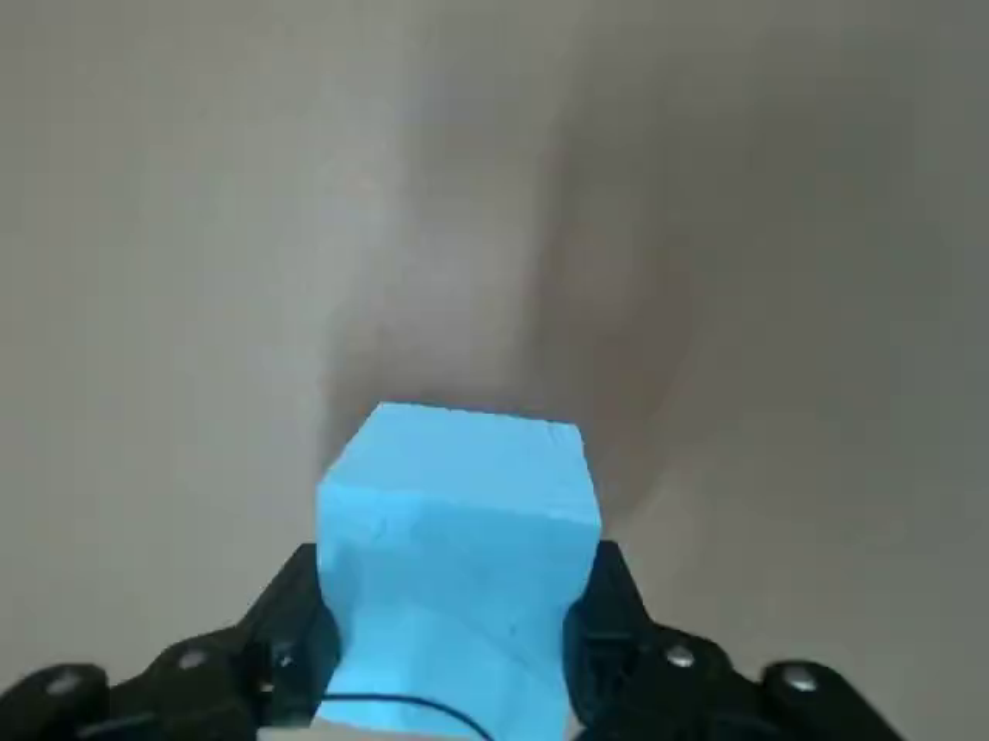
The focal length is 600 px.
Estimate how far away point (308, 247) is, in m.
0.167
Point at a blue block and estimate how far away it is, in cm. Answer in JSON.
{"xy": [458, 536], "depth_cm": 11.8}
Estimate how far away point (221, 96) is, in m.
0.157
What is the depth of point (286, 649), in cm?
10.3
